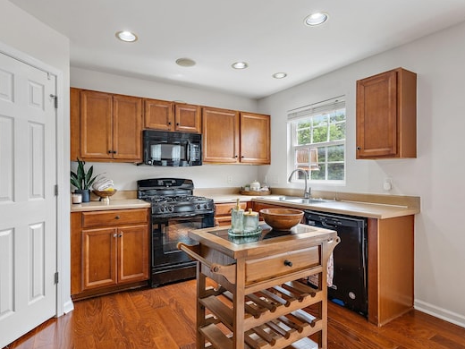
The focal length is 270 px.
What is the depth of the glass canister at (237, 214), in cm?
156.3
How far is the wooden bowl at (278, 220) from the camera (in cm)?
167.1
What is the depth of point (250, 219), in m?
1.58
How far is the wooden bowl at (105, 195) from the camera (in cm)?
304.8
